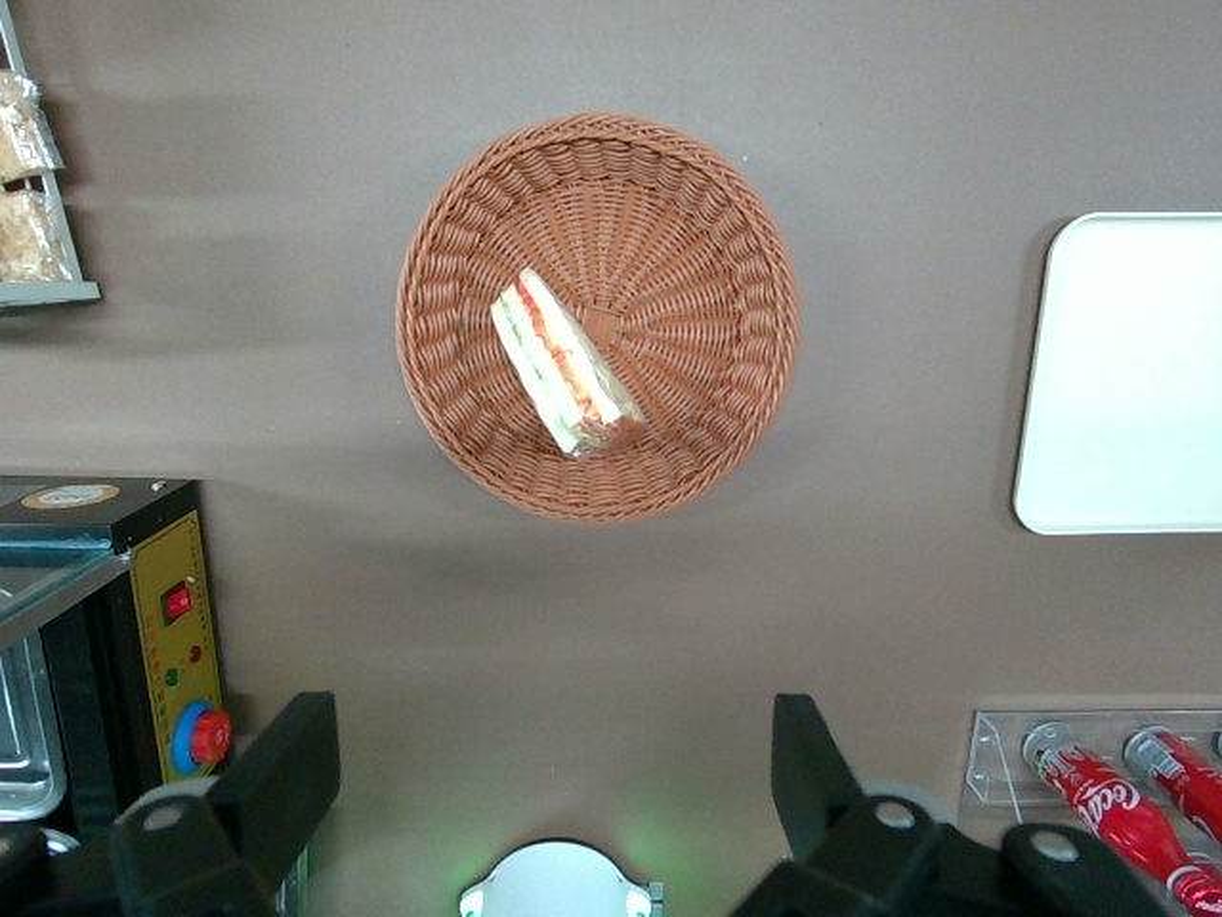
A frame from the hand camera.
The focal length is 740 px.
### Determine the physical width of the reddish-brown wicker basket located at (642, 228). In centimetres, please. No need to be exact.
29 cm

